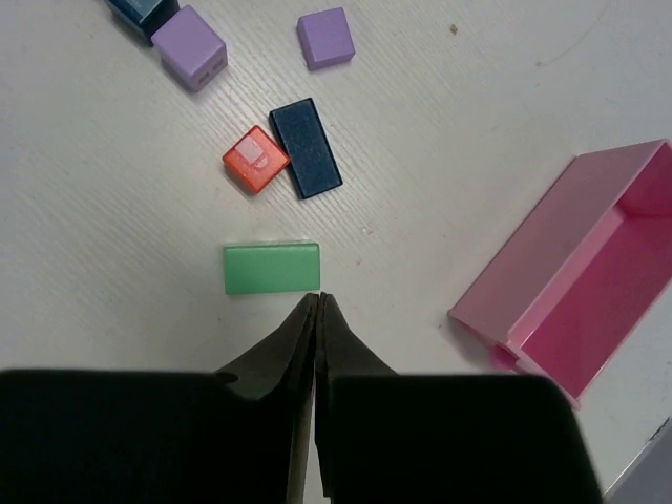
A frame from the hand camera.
Turn the photo upside down with a half-turn. Is the purple cube located at <190, 46> then to the right or left of the long dark blue block located at <295, 123>?

Right

For the long dark blue block located at <295, 123> to have a larger x coordinate than the purple cube located at <190, 46>, which way must the x-axis increase across the image: left or right?

Right

